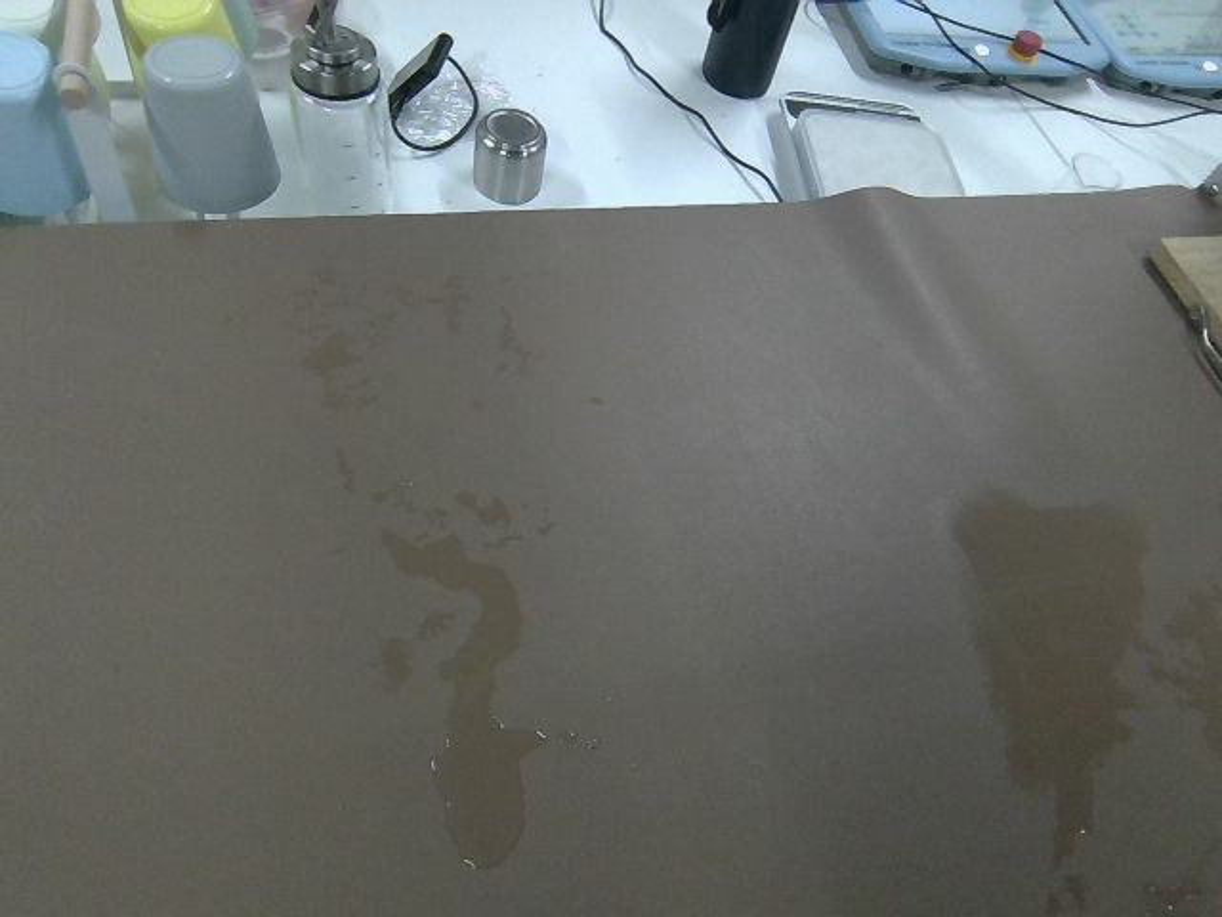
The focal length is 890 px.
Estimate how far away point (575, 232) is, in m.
0.573
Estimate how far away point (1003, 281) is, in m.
0.627
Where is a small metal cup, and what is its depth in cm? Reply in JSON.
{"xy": [510, 138], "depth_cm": 69.1}
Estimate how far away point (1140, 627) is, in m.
0.490
